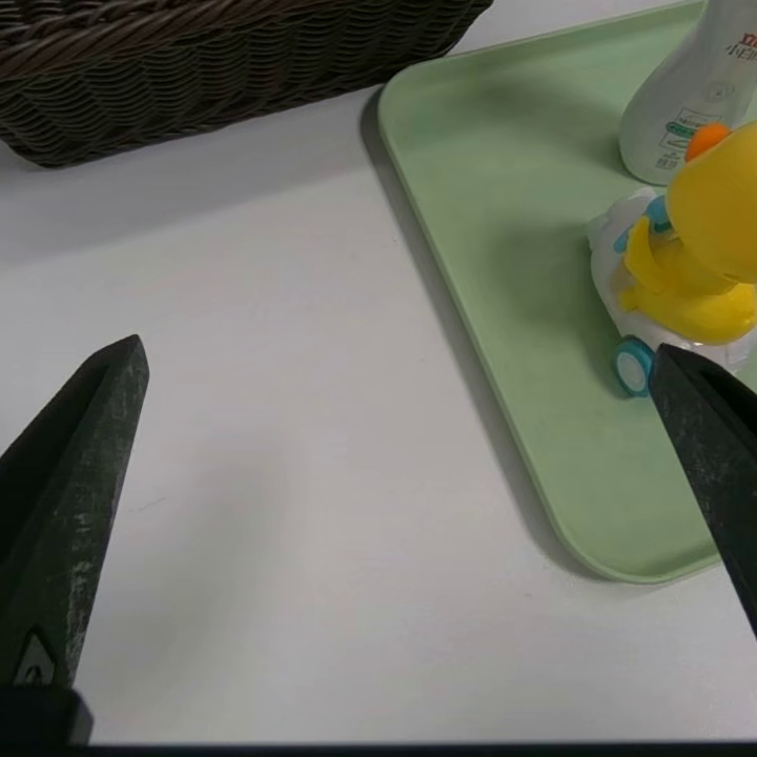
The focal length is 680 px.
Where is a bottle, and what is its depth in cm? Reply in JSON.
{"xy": [697, 96], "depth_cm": 28.0}
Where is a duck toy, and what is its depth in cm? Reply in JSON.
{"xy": [755, 211], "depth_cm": 20.4}
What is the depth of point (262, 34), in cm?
27.6
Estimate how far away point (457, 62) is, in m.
0.35
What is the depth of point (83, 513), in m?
0.09
